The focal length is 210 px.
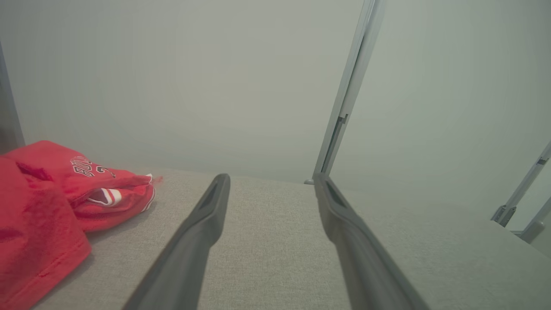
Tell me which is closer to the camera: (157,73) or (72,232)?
(72,232)

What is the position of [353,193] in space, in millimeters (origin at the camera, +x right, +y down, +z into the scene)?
(181, 102, 496)

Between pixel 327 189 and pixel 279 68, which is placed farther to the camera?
pixel 279 68

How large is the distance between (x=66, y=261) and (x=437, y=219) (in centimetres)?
61.8

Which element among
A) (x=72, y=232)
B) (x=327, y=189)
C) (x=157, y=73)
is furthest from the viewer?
(x=157, y=73)

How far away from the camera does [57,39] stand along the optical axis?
52.2 cm

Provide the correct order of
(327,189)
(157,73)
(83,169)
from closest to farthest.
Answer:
1. (327,189)
2. (83,169)
3. (157,73)

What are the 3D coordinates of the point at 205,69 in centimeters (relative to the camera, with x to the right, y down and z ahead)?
(-20.0, -23.1, 61.2)

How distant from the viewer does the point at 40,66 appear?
0.540 m

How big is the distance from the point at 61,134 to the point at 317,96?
2.625 ft

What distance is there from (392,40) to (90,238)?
829 millimetres

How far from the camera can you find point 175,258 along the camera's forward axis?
6.0 cm

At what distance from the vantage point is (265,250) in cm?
27.9

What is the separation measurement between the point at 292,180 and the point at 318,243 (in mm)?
496

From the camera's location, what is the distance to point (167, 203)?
332 mm

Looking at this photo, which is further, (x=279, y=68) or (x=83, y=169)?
(x=279, y=68)

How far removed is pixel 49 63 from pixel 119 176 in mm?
556

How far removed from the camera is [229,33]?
22.95 inches

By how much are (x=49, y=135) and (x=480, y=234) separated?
3.807 ft

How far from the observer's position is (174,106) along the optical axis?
640 mm

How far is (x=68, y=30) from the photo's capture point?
1.701 ft

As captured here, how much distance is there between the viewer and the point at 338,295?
24.0 centimetres

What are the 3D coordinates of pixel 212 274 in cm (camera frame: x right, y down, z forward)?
(-7.0, 13.8, 23.5)
